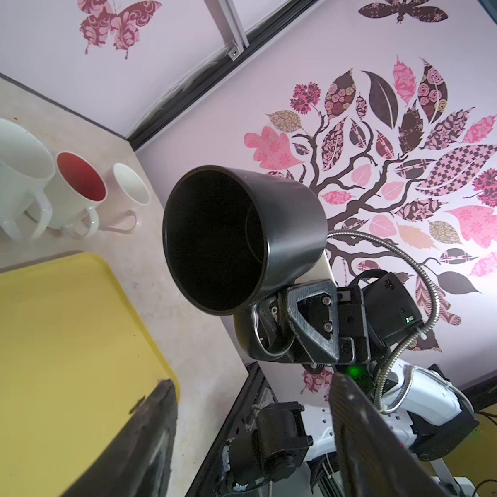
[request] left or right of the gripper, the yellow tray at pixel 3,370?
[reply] left
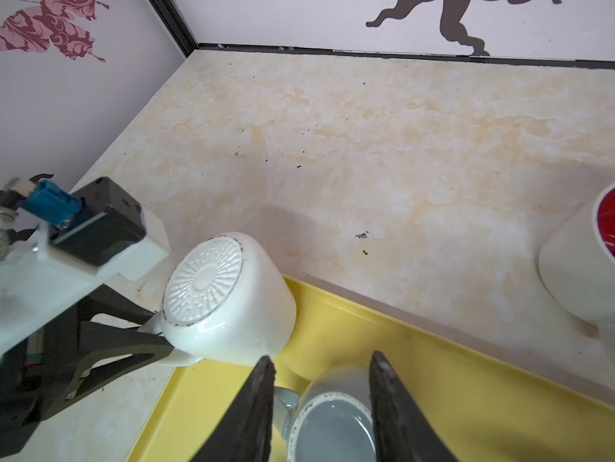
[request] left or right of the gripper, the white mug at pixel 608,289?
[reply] right
